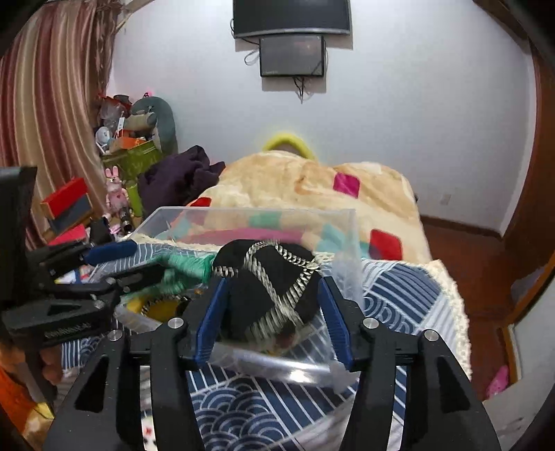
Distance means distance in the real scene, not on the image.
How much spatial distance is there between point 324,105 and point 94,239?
141.8cm

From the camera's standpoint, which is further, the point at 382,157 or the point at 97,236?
the point at 382,157

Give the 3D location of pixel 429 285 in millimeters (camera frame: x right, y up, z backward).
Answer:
(184, -64, -194)

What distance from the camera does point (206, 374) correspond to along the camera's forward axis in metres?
0.161

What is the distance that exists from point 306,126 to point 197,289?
4.511 feet

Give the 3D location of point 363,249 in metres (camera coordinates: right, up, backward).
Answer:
(0.210, -0.044, -0.460)

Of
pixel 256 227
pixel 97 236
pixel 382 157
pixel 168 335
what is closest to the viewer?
pixel 168 335

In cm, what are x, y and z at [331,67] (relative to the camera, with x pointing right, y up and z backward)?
(37.2, 101.4, -101.2)

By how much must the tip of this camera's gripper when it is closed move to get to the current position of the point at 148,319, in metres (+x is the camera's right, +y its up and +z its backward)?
(-0.094, -0.031, -0.004)

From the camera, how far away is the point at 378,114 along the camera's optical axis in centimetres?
110.9

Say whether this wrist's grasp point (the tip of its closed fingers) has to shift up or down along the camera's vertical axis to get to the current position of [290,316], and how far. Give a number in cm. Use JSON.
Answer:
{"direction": "down", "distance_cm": 2.1}

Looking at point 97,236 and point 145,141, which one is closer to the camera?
point 97,236

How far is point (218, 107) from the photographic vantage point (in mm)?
1345

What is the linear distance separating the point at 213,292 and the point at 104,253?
0.143m

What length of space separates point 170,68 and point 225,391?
1.902 meters

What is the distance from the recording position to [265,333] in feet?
0.420

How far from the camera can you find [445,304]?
16.9 cm

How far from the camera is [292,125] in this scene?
1.318 meters

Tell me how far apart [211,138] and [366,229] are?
55.77 inches

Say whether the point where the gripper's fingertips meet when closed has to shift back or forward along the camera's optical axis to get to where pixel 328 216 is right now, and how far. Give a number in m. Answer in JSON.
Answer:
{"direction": "forward", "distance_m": 0.096}

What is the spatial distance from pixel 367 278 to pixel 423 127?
4.721ft

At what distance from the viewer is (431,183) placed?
1251 millimetres

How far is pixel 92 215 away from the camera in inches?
33.76

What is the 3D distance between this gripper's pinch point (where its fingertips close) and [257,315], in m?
0.021

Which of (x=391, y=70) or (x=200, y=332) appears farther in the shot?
(x=391, y=70)

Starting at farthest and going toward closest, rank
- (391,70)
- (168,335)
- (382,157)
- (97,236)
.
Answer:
(382,157)
(391,70)
(97,236)
(168,335)

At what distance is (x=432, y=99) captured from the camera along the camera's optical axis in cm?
90.8
